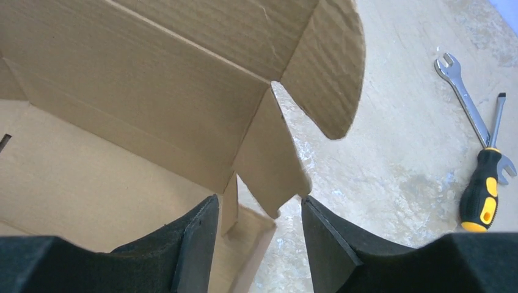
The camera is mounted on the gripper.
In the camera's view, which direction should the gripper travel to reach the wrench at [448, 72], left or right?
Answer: right
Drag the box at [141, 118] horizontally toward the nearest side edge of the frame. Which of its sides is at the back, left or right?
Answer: right
